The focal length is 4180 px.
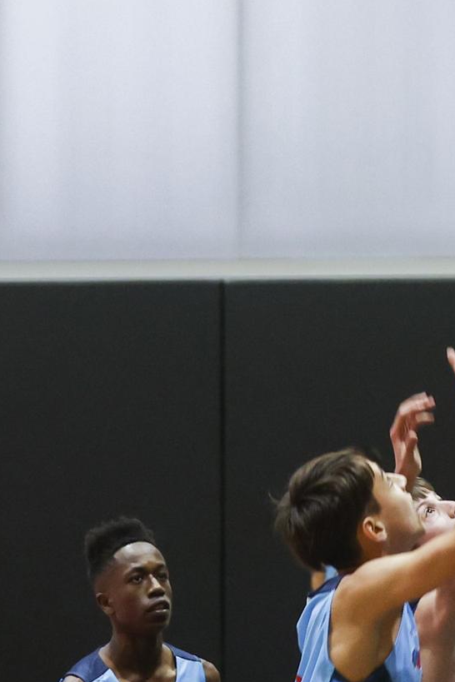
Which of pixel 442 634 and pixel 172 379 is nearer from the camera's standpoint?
pixel 442 634

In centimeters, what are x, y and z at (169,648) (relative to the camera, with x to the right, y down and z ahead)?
(-14, 72, 981)

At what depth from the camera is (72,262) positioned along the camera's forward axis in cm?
1908

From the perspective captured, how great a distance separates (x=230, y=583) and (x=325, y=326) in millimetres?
1202

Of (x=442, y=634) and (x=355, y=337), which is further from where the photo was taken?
(x=355, y=337)

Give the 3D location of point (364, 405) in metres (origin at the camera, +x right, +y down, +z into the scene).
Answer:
(0.60, 0.28, 18.29)

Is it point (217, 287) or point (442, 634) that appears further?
point (217, 287)

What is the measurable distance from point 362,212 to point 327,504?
1166cm

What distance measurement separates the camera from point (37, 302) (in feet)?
60.9

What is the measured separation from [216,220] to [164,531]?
151 cm

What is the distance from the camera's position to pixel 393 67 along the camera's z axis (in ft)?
62.1

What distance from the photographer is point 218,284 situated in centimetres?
1833

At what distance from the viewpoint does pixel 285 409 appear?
18263mm

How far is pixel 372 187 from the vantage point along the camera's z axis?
18872 millimetres

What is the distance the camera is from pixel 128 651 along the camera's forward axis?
952 cm

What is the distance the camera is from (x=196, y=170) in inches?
750

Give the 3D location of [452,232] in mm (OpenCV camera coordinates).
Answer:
(1008, -486, 18765)

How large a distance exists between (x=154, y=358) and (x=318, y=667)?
11.3 metres

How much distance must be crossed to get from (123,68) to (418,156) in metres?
1.44

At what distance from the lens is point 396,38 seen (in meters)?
18.9

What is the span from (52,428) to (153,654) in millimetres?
9046
